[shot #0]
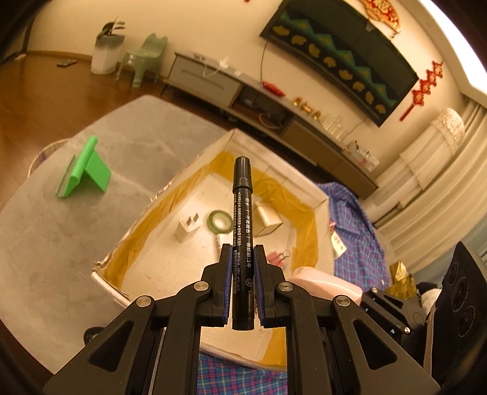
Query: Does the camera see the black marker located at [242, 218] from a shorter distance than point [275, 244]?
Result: yes
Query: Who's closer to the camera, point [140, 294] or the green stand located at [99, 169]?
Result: point [140, 294]
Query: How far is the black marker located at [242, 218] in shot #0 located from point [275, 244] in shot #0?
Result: 25.3 centimetres
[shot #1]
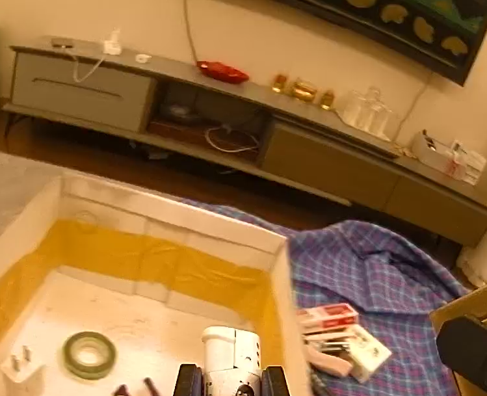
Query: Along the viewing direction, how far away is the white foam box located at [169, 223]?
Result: 36.4 centimetres
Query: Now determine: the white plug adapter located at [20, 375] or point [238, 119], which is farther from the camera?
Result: point [238, 119]
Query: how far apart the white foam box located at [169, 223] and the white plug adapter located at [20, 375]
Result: 18.7 centimetres
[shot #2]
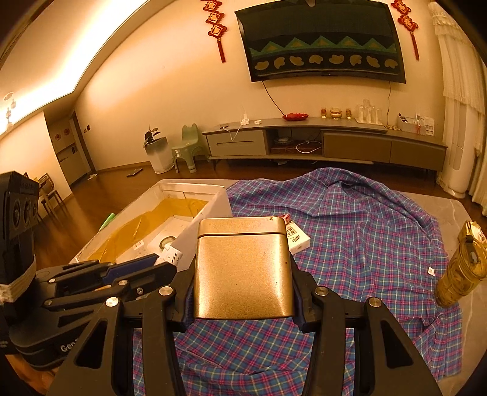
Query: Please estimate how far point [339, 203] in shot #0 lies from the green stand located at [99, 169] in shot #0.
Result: 67.0 centimetres
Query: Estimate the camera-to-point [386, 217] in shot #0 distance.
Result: 172.4 centimetres
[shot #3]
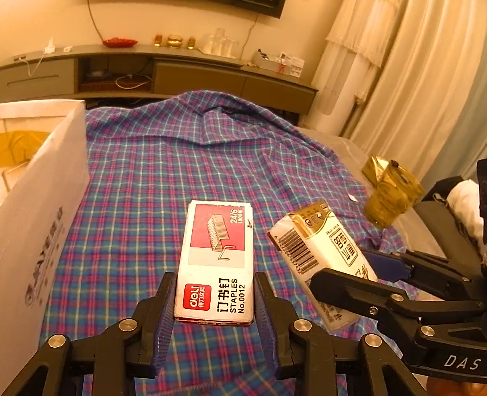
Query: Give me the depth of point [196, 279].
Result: 10.9 centimetres
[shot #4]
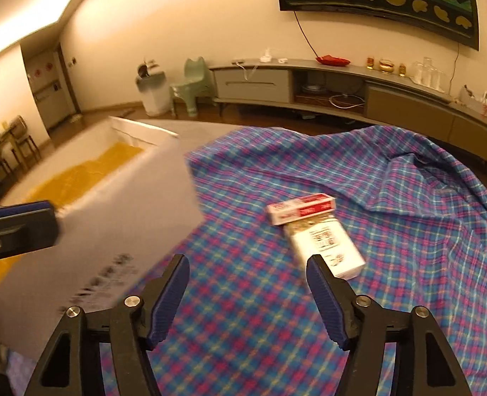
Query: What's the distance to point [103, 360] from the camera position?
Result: 13.8 centimetres
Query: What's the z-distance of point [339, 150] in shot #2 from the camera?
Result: 126.5 centimetres
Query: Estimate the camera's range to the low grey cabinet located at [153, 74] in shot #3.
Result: 122.4 centimetres
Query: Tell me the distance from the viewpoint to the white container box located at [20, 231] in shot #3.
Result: 11.1 centimetres
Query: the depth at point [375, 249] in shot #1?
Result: 62.7 centimetres
